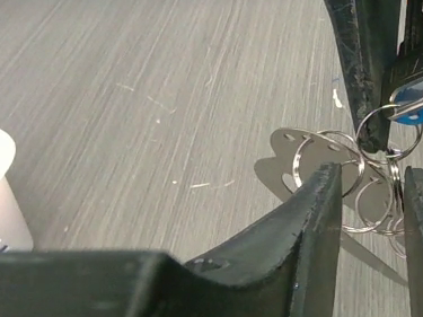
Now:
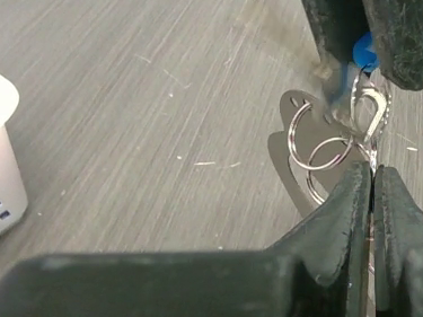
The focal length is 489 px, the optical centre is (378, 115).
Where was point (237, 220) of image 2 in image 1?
hidden
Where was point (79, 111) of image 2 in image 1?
[70, 146]
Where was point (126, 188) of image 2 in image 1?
[127, 218]
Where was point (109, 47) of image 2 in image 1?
[91, 79]
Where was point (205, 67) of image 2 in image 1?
[188, 89]
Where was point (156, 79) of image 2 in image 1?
[141, 107]
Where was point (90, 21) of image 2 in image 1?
[68, 55]
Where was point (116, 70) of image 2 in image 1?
[101, 101]
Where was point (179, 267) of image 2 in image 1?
on the gripper
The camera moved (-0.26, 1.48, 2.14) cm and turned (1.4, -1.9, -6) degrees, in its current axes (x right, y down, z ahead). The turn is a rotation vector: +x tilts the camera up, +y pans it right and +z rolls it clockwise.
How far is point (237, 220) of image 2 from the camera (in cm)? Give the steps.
Match in image 1: hidden, so can't triangulate
Estimated depth ~ 35.8 cm
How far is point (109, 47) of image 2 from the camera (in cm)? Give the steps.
Match in image 1: (91, 79)
Lens distortion: small
Corrected for the turn = (91, 79) rotated by (-1.4, 1.9, 6) degrees = (118, 63)
Disparity in y = 63 - 47 = 16 px
Pixels from centre = 63 - 115 = -52 px
Depth = (focal length * move down - pixels from centre * move ahead) / disparity = (489 * 1.48 - (-52) * 2.14) / 16 = (723.72 - (-111.28)) / 16 = 835 / 16 = 52.2 cm
